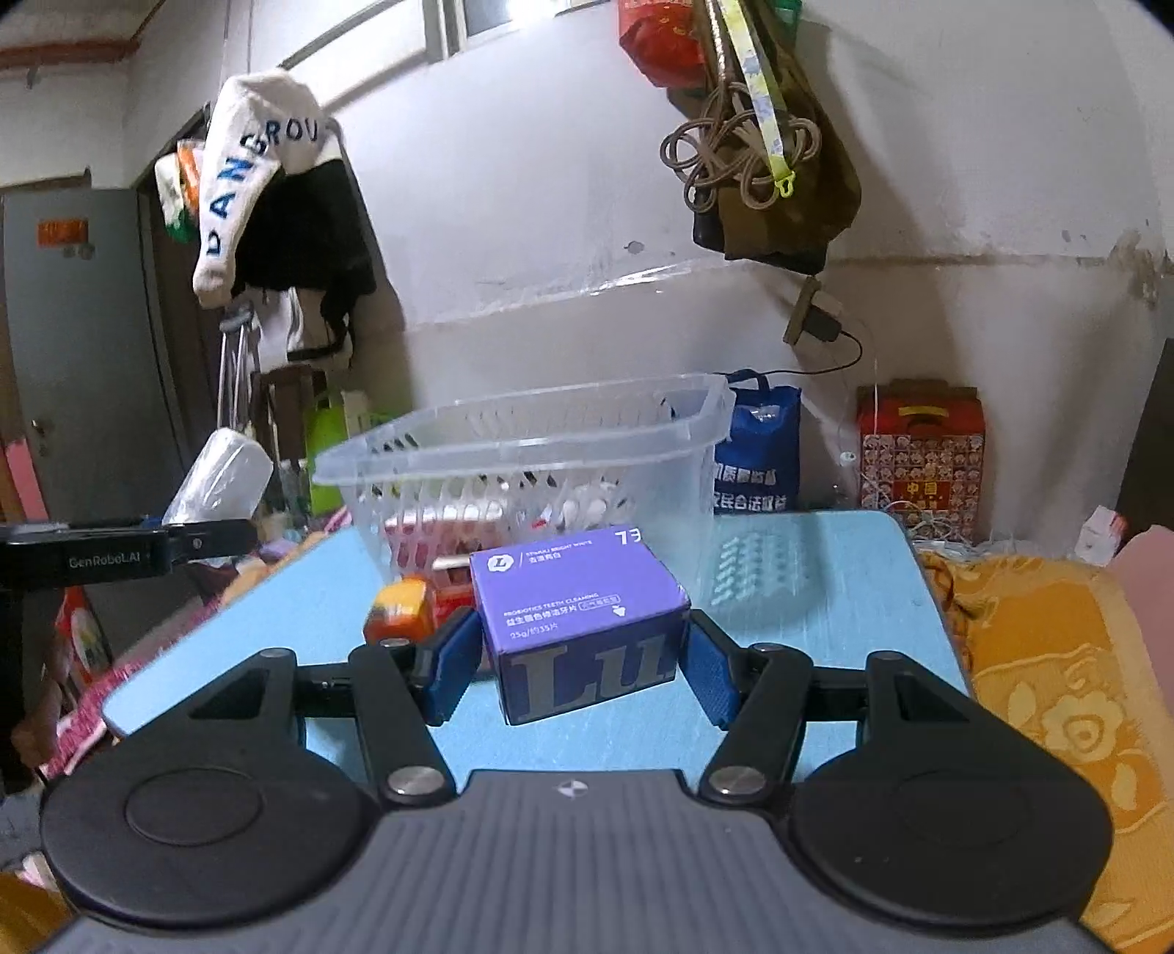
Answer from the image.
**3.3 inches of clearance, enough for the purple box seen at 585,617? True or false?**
True

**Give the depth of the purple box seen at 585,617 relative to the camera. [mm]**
117 millimeters

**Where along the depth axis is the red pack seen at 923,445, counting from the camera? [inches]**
34.4 inches

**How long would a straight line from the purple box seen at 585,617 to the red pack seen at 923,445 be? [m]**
0.995 meters

